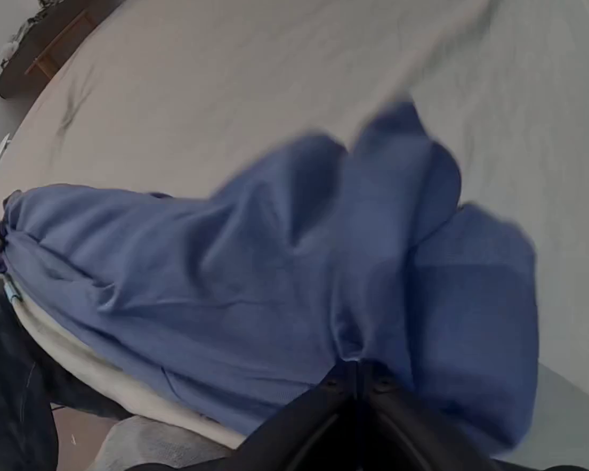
For pixel (561, 275) and pixel (171, 42), whose distance to the camera is larger?
=> Pixel (171, 42).
In this picture, how far from the camera is pixel (479, 178) (centimetres)?
=> Approx. 14.4cm.
Please compare pixel (440, 56) and pixel (210, 101) and say which is nearer to the camera.
=> Pixel (440, 56).
Please estimate how far pixel (440, 56) lies from pixel (171, 42). Answer in centimetres.
=> Approx. 39.7cm.
How far is pixel (322, 129) from me, looking through this camera (centimetres)?
=> Approx. 19.7cm.
